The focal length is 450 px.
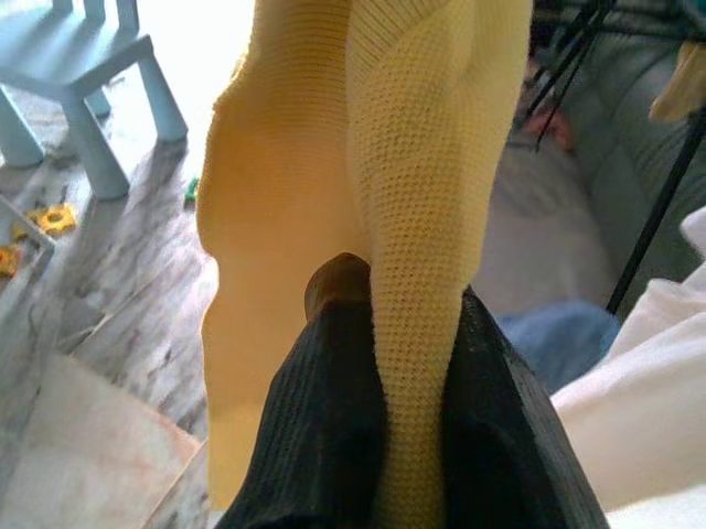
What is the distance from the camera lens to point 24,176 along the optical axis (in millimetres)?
1089

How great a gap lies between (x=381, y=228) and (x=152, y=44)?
119.4 cm

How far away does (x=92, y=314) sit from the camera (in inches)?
34.90

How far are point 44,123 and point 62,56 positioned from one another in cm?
39.0

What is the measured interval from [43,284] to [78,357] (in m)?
0.202

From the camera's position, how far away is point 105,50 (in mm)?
947

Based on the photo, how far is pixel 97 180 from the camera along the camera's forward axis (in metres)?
1.033

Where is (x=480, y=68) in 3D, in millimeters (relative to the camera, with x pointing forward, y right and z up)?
(64, 18, 28)

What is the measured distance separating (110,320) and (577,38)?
1.226 m

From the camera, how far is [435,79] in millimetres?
59

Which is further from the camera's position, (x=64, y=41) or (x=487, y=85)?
(x=64, y=41)

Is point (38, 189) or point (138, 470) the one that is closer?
point (138, 470)

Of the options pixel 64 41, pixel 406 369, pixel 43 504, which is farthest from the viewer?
pixel 64 41

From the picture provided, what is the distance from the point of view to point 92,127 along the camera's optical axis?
94.6 centimetres

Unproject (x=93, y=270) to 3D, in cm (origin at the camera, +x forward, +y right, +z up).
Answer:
(94.9, -55.1, -2.0)

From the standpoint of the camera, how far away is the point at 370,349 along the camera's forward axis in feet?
0.198

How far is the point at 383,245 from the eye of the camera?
0.061 metres

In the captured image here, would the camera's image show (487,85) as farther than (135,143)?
No

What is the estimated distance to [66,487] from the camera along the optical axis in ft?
2.314

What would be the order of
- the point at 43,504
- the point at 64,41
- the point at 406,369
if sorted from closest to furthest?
the point at 406,369 < the point at 43,504 < the point at 64,41

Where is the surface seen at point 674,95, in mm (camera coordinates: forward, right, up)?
(710, 513, 264)

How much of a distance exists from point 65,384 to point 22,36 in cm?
73.4

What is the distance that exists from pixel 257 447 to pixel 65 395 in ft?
3.007
